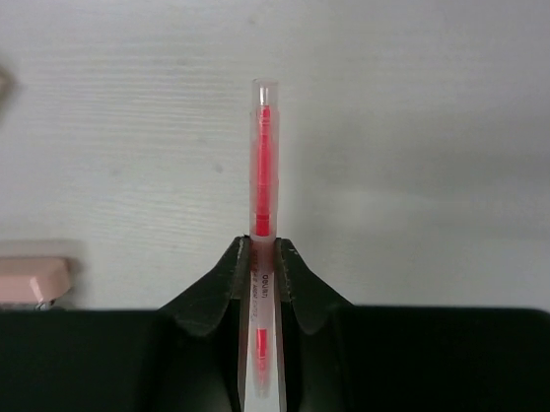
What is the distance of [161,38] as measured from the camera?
16.6cm

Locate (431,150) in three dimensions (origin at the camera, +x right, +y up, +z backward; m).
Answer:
(0.071, 0.025, -0.178)

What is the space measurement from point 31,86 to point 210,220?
107 mm

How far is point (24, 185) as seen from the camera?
19.6 cm

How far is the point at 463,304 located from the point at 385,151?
0.094m

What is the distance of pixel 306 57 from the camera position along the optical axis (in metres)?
0.166

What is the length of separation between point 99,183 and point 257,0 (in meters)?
0.116

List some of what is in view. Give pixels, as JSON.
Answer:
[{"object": "thin red pen", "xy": [262, 156]}]

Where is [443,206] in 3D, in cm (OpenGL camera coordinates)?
(8.0, 0.0, -18.7)

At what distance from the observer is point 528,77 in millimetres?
164

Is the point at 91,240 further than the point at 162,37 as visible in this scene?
Yes

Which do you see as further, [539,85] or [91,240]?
[91,240]

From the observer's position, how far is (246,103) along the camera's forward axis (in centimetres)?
17.5

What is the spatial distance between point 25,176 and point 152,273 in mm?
83

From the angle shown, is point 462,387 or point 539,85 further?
point 539,85

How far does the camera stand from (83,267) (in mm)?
212

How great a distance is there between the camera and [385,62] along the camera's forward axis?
16.5cm

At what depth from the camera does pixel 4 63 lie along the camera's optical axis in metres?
0.174
